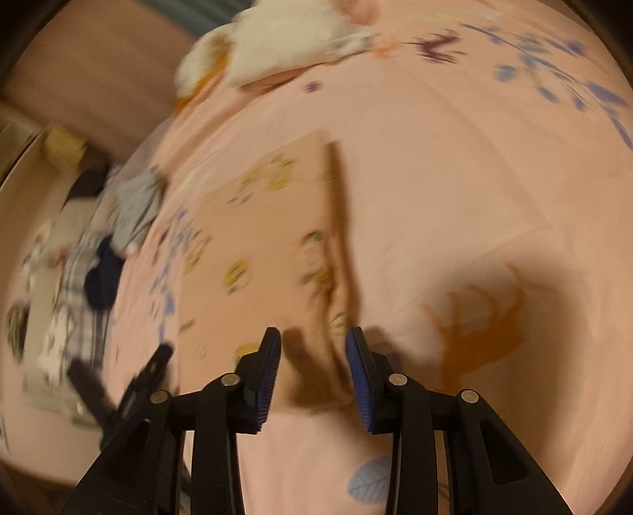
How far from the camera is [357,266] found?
0.15 m

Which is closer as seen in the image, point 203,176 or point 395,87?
point 395,87

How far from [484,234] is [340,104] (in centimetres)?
21.3

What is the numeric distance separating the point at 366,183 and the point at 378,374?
13.5 centimetres

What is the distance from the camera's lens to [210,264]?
0.20 metres

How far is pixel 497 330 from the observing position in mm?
90

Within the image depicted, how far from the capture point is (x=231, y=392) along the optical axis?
2.75 inches

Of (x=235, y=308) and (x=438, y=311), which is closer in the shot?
(x=438, y=311)

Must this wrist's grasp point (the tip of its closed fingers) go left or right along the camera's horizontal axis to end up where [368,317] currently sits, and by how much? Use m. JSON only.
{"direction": "right", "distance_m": 0.028}

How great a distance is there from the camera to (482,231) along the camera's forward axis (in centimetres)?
10.8

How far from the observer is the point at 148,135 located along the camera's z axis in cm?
104.9

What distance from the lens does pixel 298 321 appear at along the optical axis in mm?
136

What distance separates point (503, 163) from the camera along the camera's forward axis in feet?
0.35

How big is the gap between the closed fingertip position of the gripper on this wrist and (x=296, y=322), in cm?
1.6

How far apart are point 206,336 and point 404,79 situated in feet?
0.99

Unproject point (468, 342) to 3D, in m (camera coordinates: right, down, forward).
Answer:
(0.073, 0.034, 0.097)

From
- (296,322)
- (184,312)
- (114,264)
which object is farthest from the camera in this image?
(114,264)

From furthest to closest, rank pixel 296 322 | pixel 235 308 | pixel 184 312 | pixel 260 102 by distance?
pixel 260 102
pixel 184 312
pixel 235 308
pixel 296 322

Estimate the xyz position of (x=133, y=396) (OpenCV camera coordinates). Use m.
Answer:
(-0.189, 0.128, 0.173)

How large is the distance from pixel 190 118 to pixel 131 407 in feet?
2.12

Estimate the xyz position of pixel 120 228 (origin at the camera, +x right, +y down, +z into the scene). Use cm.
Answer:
(-64.4, -14.4, 59.8)

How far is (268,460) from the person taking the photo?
0.427 feet

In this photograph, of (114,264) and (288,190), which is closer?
(288,190)

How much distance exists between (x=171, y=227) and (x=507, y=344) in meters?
0.53

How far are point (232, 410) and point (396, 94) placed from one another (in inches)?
10.43

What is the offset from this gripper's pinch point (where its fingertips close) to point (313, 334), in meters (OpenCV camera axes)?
(-0.002, -0.003, -0.001)

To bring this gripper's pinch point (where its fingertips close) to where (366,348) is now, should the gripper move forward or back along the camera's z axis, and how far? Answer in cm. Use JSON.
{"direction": "back", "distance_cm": 3.4}
